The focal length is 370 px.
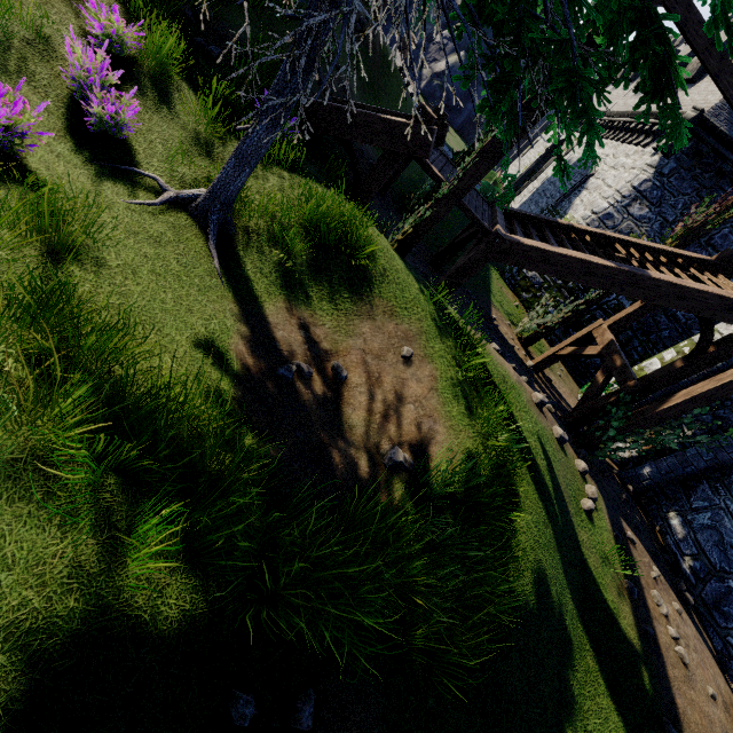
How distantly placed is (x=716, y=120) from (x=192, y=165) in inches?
674

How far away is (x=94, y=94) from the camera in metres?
4.41

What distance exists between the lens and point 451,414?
525cm

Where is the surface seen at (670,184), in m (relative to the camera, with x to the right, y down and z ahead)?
(11.34, -6.77, 13.66)

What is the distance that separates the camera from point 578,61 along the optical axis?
106 inches

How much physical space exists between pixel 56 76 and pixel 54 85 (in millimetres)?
165

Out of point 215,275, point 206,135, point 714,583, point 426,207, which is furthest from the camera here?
point 714,583

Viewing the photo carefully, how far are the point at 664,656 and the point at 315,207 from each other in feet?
29.0

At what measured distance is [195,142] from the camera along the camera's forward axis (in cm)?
520

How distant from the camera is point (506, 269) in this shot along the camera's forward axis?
61.5 feet

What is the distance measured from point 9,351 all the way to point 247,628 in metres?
2.28

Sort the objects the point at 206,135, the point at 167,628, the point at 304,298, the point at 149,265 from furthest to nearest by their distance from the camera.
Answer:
the point at 206,135 > the point at 304,298 > the point at 149,265 > the point at 167,628

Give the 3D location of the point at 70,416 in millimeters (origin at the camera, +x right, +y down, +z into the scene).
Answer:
(-1854, 312, 2295)

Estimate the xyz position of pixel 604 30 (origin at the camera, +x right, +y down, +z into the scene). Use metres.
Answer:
(2.30, -3.25, 3.54)

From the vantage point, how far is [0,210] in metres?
2.92

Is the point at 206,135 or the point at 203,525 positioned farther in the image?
the point at 206,135

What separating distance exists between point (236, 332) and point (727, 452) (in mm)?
11527

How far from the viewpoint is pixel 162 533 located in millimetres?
2232

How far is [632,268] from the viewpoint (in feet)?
24.1

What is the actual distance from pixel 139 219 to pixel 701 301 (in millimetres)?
9652

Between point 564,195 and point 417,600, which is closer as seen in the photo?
point 417,600

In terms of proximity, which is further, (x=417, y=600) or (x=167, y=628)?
(x=417, y=600)

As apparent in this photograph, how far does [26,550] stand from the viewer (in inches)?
76.5
